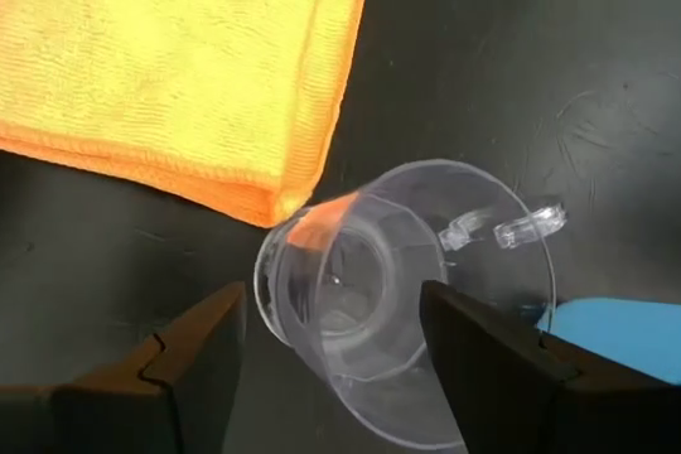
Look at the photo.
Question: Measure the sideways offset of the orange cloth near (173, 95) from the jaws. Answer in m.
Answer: 0.06 m left

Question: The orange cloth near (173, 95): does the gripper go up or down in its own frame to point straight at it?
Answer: up

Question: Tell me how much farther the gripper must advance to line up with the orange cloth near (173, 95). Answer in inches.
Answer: approximately 3 in

